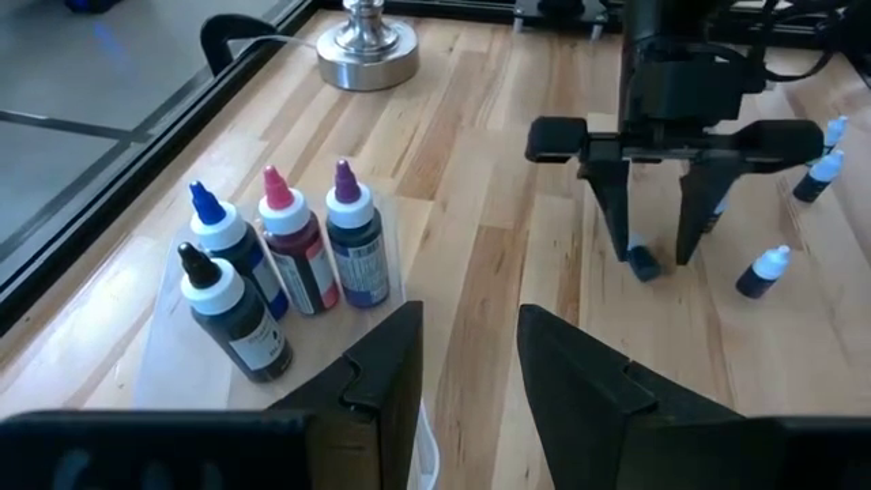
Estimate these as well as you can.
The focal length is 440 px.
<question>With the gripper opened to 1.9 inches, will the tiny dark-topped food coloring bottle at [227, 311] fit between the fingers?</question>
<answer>yes</answer>
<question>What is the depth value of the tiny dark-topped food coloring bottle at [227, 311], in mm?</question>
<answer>The z-distance from the camera to the tiny dark-topped food coloring bottle at [227, 311] is 235 millimetres.</answer>
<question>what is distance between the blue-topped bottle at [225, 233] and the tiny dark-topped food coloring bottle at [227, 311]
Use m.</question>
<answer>From the blue-topped bottle at [225, 233] to the tiny dark-topped food coloring bottle at [227, 311] it is 0.049 metres.</answer>
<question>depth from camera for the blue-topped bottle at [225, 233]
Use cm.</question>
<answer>Seen from the camera, the blue-topped bottle at [225, 233] lies at a depth of 25.7 centimetres.</answer>
